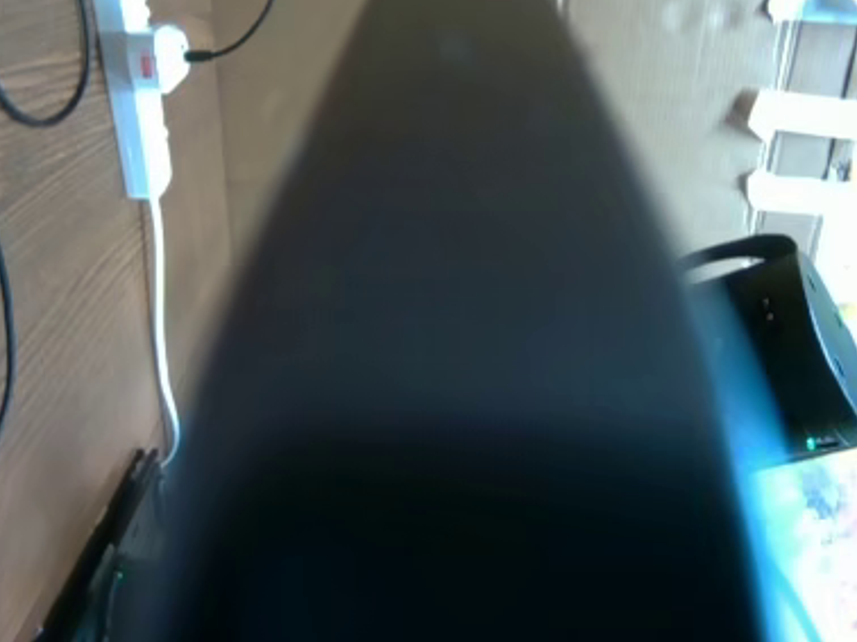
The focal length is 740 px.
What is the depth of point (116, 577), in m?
0.56
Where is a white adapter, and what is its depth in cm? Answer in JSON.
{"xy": [143, 48], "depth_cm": 59.0}
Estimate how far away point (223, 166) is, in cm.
99.2
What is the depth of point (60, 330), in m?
0.53
